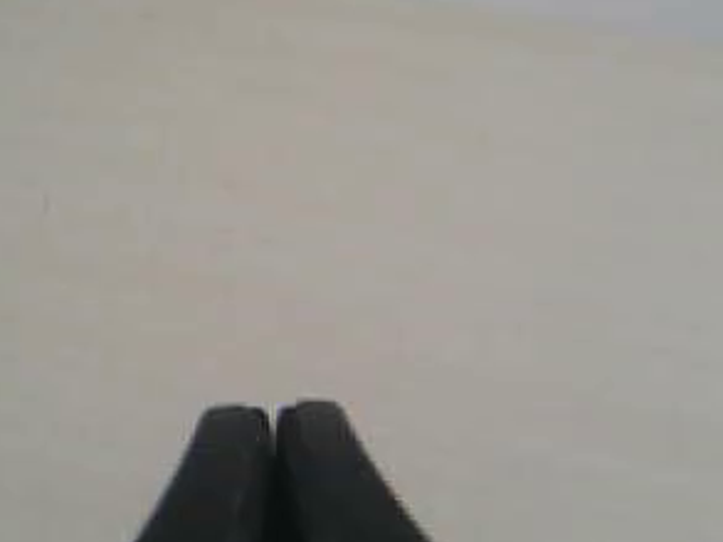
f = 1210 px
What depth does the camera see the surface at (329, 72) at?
Maybe 60.4 centimetres.

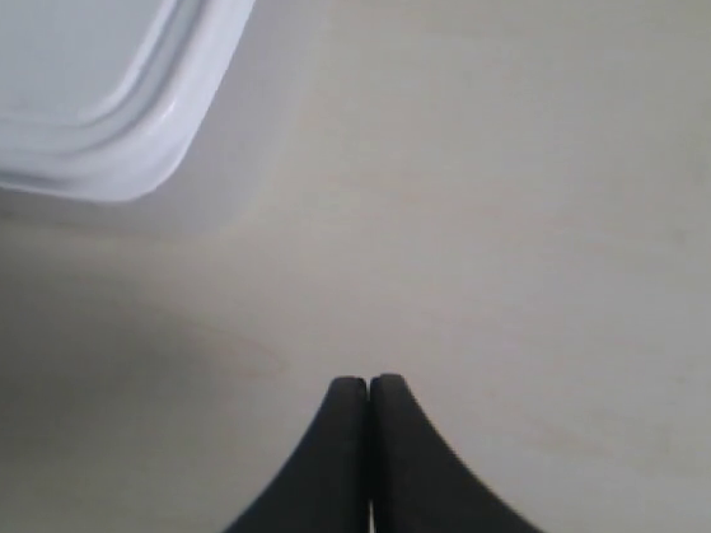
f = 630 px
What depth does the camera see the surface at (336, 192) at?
Maybe 18.4 centimetres.

